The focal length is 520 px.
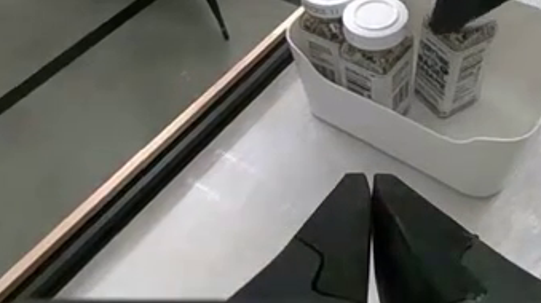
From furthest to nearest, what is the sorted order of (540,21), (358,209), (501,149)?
(540,21) → (501,149) → (358,209)

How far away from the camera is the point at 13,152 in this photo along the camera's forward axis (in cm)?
167.0

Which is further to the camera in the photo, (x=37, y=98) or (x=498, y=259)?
(x=37, y=98)

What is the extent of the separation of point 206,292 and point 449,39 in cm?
23.6

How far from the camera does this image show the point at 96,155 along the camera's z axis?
1605 millimetres

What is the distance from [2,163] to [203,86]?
0.638 m

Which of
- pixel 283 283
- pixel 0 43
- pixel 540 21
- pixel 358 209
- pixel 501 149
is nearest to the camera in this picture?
pixel 283 283

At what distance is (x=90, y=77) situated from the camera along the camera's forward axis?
5.995ft

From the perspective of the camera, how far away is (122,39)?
6.341 feet

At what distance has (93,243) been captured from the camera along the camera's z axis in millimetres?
398

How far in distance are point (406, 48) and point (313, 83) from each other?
0.260 ft

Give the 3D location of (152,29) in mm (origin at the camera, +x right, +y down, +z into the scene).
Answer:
(-432, -454, 1937)

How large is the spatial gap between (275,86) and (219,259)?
166mm

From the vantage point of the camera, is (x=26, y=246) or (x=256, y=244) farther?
(x=26, y=246)

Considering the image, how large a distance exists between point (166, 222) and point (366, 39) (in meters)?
0.201

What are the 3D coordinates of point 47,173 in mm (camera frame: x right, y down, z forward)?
(-648, 59, 1595)

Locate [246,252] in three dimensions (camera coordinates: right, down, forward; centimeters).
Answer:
(-1.6, 7.0, 37.4)

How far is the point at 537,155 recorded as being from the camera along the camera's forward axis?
0.379m

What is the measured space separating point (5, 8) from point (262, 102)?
2098 millimetres

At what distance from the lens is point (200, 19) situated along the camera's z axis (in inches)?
75.81

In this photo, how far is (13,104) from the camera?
1.807m

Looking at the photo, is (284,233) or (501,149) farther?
(284,233)

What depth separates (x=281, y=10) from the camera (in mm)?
1893
